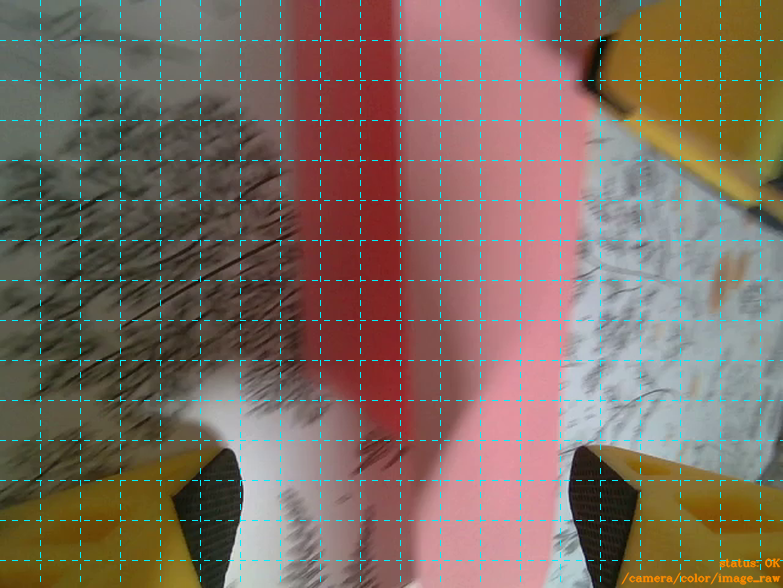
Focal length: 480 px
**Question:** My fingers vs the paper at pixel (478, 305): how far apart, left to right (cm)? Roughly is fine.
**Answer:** 2cm right

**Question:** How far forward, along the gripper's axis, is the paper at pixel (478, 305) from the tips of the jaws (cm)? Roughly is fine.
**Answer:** 5cm

